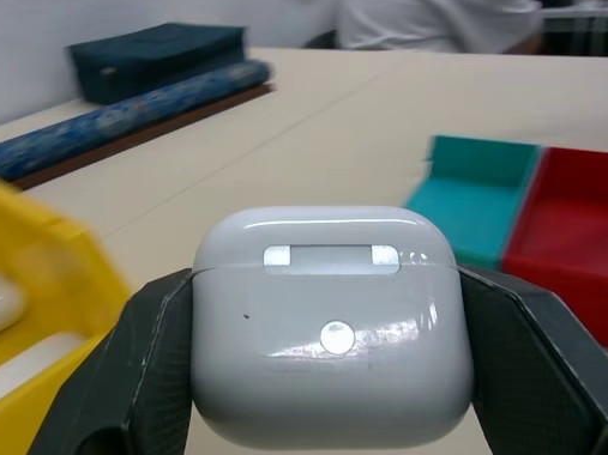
Q: From this photo, how wide is the white case at (332, 345)?
A: Around 49 mm.
Q: From the camera, how far is the white case at (332, 345)?
A: Around 80 mm.
